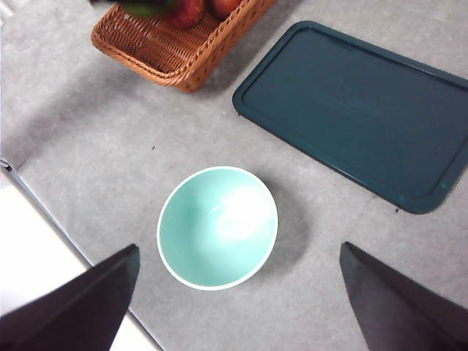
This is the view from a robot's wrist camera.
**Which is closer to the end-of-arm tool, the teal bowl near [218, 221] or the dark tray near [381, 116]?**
The teal bowl

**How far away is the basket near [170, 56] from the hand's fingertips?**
43.2 centimetres

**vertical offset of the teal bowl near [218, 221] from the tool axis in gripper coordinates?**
Down: 11.3 centimetres

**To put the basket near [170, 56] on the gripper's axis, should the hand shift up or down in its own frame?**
Up

